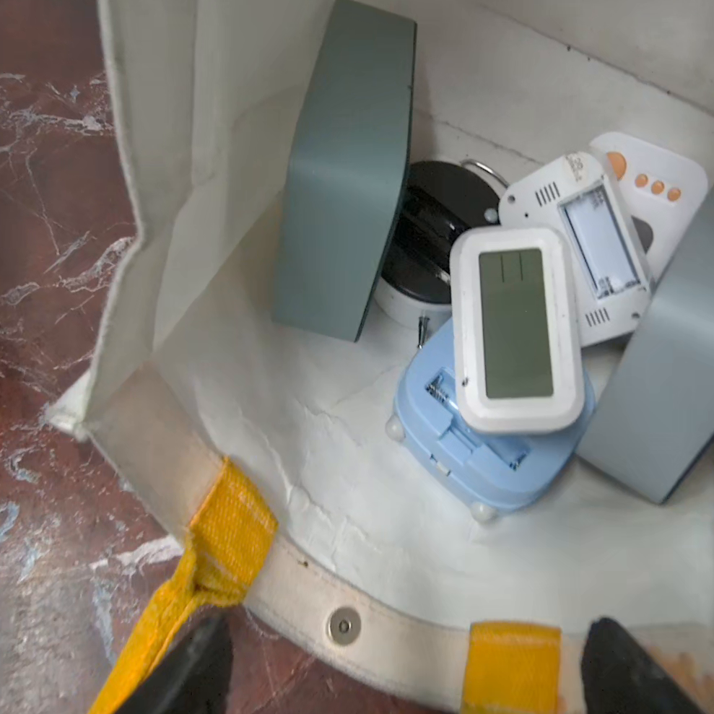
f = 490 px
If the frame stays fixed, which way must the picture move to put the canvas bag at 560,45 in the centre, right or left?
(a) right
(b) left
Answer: b
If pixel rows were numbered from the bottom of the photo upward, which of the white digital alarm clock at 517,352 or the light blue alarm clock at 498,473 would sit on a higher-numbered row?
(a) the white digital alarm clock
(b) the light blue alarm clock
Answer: a
